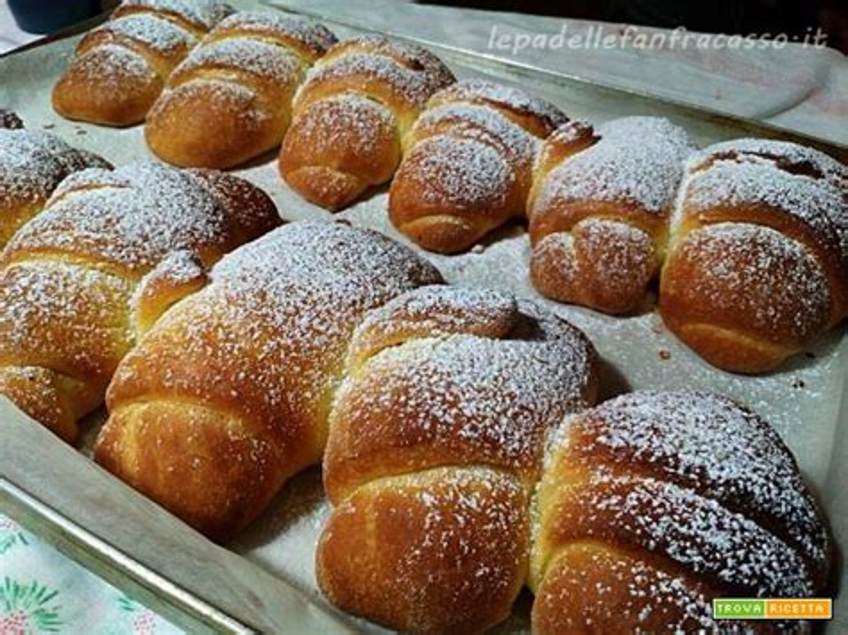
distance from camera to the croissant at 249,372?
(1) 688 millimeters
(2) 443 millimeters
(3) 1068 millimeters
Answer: 2
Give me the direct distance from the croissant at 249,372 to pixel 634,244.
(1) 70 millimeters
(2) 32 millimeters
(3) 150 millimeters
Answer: 3
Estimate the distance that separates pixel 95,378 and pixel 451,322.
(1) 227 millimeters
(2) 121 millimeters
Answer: 2
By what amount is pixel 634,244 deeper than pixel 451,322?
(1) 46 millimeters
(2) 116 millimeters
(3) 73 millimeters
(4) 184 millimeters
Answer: 3
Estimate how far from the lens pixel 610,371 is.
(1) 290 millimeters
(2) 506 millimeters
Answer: 2
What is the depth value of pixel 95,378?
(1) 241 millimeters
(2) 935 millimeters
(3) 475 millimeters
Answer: 3
